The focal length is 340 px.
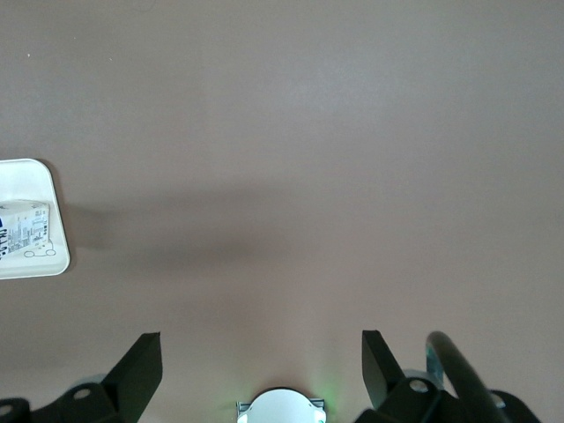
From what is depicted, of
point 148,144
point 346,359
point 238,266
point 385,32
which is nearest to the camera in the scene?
point 385,32

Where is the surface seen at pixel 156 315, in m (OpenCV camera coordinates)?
(-0.254, 0.203, 0.675)

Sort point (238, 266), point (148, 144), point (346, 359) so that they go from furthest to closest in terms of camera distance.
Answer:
point (346, 359) → point (238, 266) → point (148, 144)

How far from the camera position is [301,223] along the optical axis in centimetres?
63.3

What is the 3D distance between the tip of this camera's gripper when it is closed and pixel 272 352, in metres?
0.578

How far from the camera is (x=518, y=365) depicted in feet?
2.323

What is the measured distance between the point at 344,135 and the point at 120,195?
0.417 meters

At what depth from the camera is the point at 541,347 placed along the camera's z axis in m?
0.698

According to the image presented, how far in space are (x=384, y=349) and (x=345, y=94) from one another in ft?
1.715

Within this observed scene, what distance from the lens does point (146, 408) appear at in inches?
28.68

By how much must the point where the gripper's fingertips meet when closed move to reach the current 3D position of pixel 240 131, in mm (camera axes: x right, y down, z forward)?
(-66, -201, 430)

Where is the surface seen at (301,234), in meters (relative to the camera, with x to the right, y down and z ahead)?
(0.033, 0.041, 0.638)

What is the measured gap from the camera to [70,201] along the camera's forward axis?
621 millimetres

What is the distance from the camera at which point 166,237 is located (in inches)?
25.12

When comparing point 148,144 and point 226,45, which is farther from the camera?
point 148,144

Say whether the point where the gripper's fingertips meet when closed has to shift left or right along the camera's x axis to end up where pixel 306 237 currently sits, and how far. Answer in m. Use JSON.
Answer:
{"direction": "right", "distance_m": 0.052}

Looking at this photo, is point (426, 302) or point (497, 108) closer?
point (497, 108)

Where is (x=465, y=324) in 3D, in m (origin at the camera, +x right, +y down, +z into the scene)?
(0.368, 0.227, 0.685)

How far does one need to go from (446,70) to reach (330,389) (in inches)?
25.87

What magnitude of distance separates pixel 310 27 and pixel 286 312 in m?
0.516

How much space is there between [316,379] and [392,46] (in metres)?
0.654

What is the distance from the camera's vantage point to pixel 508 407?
0.092 metres

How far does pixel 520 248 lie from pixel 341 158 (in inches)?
15.38

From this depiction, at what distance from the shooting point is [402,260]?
0.651m

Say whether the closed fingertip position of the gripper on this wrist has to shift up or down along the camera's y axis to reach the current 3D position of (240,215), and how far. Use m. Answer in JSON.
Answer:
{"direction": "up", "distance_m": 0.055}

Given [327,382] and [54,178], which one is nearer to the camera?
[54,178]

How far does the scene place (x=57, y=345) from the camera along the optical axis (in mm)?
692
